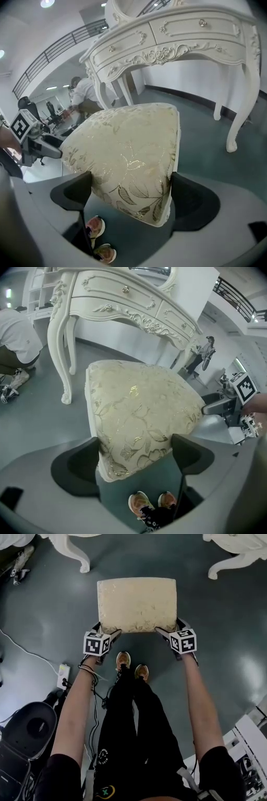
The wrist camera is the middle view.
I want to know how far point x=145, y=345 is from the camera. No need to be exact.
Approx. 41 inches

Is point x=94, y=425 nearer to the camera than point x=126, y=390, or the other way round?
Point x=94, y=425

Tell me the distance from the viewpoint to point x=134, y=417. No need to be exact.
Approx. 4 inches

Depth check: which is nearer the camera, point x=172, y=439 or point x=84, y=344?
Point x=172, y=439

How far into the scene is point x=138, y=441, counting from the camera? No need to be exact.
Approx. 3 inches

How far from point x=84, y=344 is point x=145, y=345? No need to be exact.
Approx. 49 inches

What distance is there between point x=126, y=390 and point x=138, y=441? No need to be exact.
Approx. 3 inches

